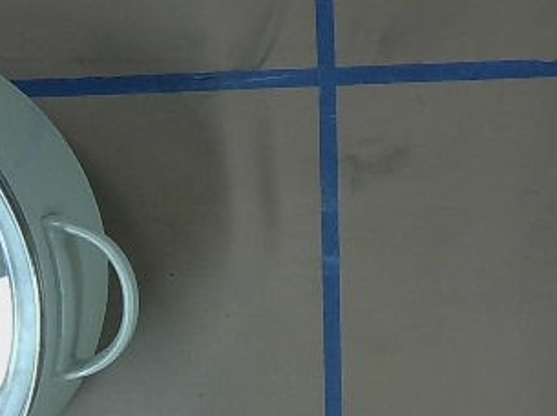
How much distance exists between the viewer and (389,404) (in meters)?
0.498

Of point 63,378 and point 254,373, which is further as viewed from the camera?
point 254,373

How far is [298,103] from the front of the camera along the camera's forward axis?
1.565ft

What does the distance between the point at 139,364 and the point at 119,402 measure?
0.027m

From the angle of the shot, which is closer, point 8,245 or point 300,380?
point 8,245

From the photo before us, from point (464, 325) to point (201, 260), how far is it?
159mm

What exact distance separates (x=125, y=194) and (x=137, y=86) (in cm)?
6.1

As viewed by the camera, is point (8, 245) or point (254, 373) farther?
point (254, 373)

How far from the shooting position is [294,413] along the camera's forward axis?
1.641 feet

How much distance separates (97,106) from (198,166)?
0.065m

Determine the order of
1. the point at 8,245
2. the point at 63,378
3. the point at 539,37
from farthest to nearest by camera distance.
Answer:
1. the point at 539,37
2. the point at 63,378
3. the point at 8,245

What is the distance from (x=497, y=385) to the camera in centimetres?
49.5

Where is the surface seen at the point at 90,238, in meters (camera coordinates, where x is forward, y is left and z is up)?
(0.386, 0.086, -0.014)

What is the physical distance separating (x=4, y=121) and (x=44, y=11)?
105mm

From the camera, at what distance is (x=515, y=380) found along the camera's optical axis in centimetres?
49.5

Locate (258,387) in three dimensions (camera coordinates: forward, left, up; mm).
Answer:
(499, 12, -107)

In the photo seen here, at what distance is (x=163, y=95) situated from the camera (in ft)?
1.569

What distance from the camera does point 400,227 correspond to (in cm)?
48.5

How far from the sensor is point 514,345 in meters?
0.492

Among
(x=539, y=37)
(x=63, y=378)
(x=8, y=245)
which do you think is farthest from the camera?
(x=539, y=37)

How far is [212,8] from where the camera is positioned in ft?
1.547

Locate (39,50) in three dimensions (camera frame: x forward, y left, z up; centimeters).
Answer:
(47.6, 13.3, 8.7)

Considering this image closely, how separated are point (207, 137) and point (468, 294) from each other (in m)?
0.176
